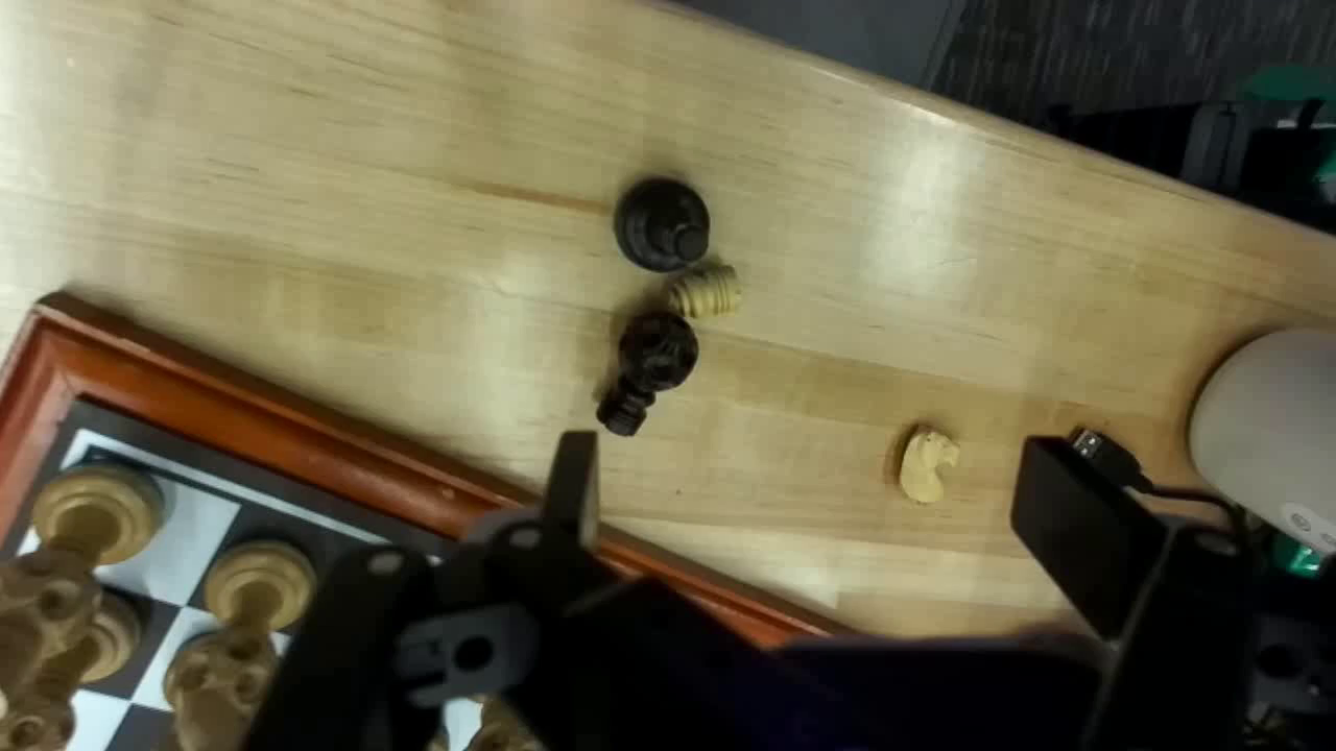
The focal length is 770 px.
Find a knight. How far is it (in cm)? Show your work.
Position in the image: (925, 466)
Edges: (914, 500), (939, 432)
Span in the image = sqrt((939 - 914)**2 + (500 - 432)**2) = 72 px
Actual span ~ 3.0 cm
Distance = focal length * actual span / span in the image = 770 * 3.0 / 72 = 32.1 cm
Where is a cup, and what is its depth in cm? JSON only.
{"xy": [1268, 438], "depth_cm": 31.6}
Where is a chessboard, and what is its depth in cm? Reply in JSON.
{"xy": [272, 428], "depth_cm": 22.8}
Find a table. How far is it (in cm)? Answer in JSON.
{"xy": [386, 210], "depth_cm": 23.0}
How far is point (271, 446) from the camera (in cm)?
22.9
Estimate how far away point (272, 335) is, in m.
0.23
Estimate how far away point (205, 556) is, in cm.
23.3
